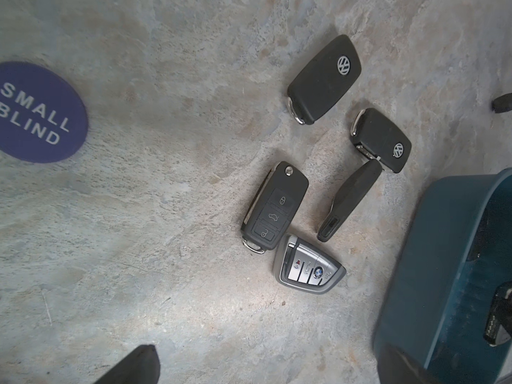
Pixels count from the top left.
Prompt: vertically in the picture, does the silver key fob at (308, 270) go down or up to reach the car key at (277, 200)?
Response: Up

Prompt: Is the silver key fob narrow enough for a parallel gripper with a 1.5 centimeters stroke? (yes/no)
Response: No

